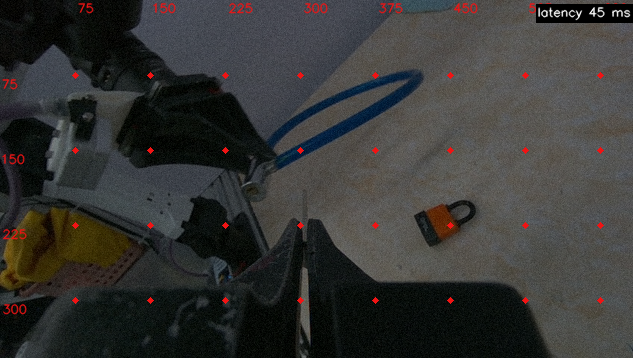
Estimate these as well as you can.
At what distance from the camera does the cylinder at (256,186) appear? about 31.5 centimeters
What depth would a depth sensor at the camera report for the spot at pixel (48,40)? about 26.9 centimeters
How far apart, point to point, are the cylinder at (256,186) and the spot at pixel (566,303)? about 31.7 centimeters
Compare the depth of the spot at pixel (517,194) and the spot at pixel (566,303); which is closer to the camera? the spot at pixel (566,303)
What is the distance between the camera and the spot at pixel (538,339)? about 3.1 centimeters
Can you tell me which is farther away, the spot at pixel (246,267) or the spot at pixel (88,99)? the spot at pixel (246,267)
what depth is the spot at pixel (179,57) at about 69.6 centimeters
